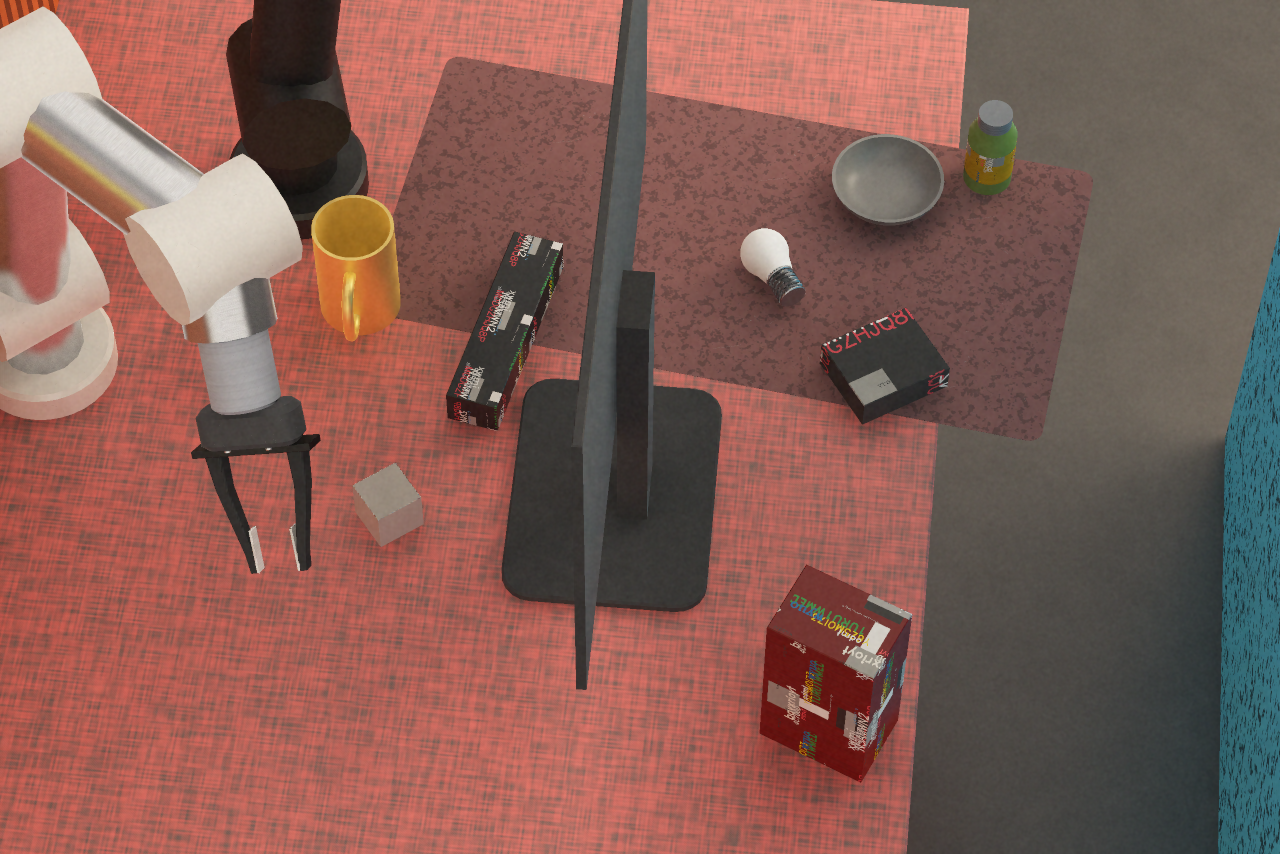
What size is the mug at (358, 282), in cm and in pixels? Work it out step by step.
Actual size ~ 12.3 cm
Endpoints: (348, 195), (365, 334)
Size in the image = sqrt((365 - 348)**2 + (334 - 195)**2) = 140 px
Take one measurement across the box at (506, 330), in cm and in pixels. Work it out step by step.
Actual size ~ 5.2 cm
Endpoints: (477, 319), (533, 341)
Size in the image = sqrt((533 - 477)**2 + (341 - 319)**2) = 60 px
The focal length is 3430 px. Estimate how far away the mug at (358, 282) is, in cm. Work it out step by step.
Distance = focal length * actual size / size in the image = 3430 * 12.3 / 140 = 301.4 cm
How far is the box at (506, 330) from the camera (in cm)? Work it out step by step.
Distance = focal length * actual size / size in the image = 3430 * 5.2 / 60 = 297.3 cm
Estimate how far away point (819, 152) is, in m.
3.09
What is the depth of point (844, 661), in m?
2.60
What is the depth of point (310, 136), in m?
2.93
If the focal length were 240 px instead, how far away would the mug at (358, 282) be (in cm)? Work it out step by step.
Distance = focal length * actual size / size in the image = 240 * 12.3 / 140 = 21.1 cm
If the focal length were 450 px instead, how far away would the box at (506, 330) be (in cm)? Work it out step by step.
Distance = focal length * actual size / size in the image = 450 * 5.2 / 60 = 39.0 cm
